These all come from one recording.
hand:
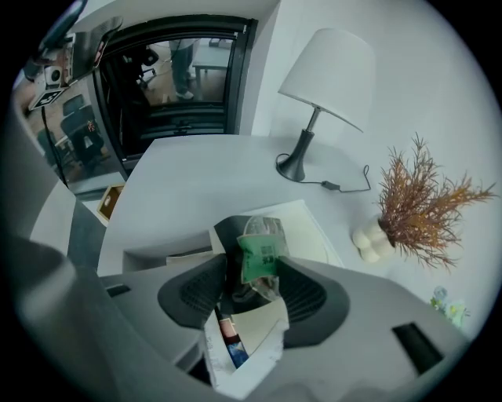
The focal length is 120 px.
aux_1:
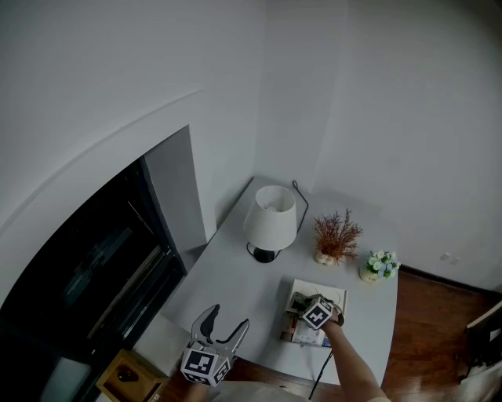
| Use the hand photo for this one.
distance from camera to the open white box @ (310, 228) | 6 inches |
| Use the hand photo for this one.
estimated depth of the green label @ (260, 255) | 4 inches |
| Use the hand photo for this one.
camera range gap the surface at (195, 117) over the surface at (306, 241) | 33 inches |
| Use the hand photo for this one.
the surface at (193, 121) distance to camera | 37 inches |
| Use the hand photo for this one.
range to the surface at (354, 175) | 17 inches |
